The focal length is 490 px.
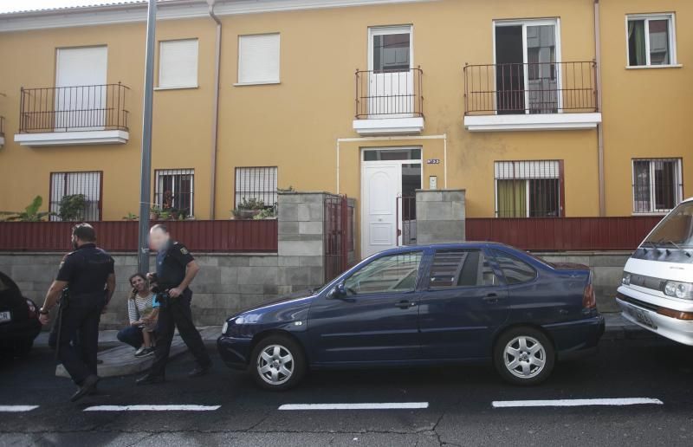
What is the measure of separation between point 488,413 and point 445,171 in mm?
7013

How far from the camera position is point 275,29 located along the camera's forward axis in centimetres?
1167

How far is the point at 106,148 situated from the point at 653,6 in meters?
12.9

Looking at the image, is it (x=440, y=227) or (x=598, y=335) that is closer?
(x=598, y=335)

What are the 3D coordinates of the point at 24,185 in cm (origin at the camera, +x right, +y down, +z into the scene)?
(-812, -95, 1242)

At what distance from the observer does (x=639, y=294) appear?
5785 mm

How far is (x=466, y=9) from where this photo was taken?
11031mm

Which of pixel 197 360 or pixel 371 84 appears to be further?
pixel 371 84

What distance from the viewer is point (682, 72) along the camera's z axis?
10.4 meters

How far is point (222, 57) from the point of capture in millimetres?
11781

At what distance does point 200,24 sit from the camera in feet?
39.1

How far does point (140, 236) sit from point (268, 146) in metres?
4.72

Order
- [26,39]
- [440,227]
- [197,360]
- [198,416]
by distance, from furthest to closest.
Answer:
[26,39] → [440,227] → [197,360] → [198,416]

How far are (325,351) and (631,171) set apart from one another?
8473 mm

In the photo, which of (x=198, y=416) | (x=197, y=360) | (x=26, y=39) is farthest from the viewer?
(x=26, y=39)

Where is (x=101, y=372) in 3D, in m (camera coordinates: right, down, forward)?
(-3.12, 1.90, 6.27)

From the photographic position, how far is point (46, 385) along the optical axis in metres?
6.06

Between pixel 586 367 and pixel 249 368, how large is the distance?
155 inches

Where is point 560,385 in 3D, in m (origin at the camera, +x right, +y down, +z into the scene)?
(2.27, 1.72, 5.23)

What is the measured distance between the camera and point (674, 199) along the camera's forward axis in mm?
10383

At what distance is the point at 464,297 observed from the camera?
5273 mm

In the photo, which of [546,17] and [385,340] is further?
[546,17]

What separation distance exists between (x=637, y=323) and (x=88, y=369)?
20.6 feet
